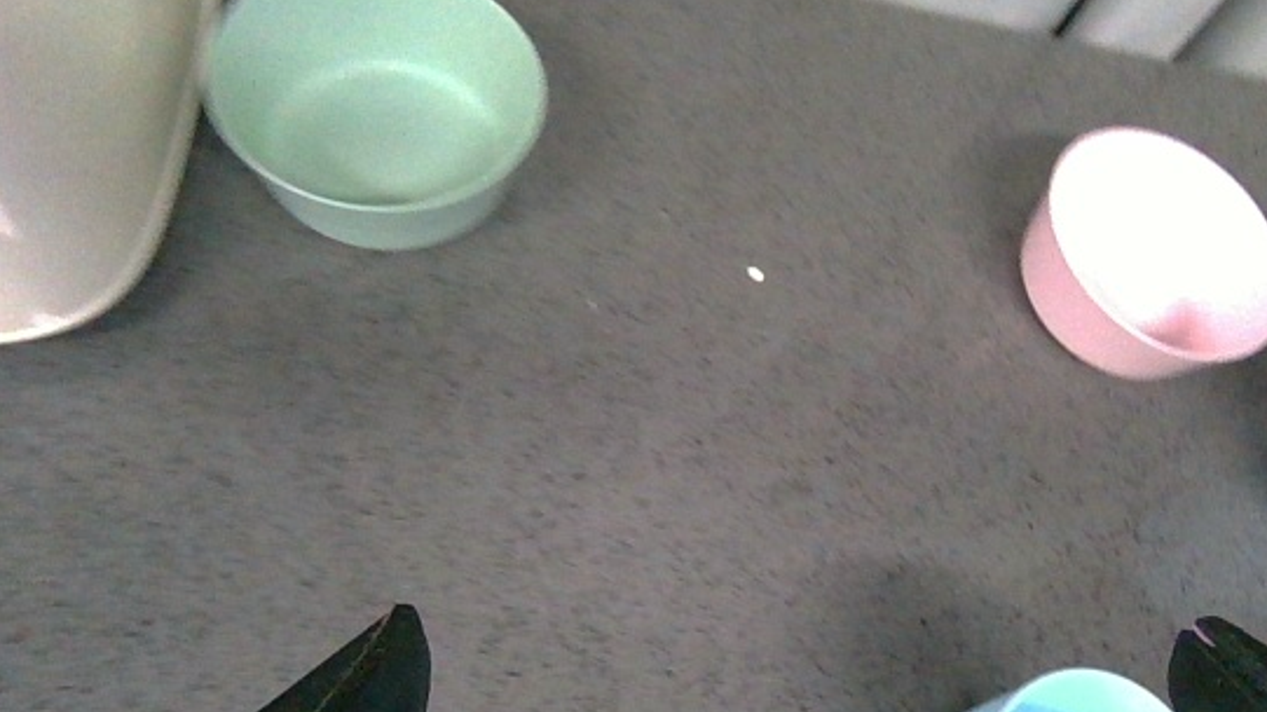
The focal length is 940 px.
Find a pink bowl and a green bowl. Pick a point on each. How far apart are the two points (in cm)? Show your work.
Pink bowl: at (1153, 254), depth ~ 44.4 cm
Green bowl: at (375, 99), depth ~ 38.3 cm
Offset in the image plane ~ 35.3 cm
Depth offset = 44.4 - 38.3 = 6.1 cm
Distance = sqrt(offset in the image plane**2 + depth offset**2) = sqrt(35.3**2 + 6.1**2) = 35.8 cm
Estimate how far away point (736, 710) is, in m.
0.327
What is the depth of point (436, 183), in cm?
37.8
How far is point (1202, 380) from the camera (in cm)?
43.9
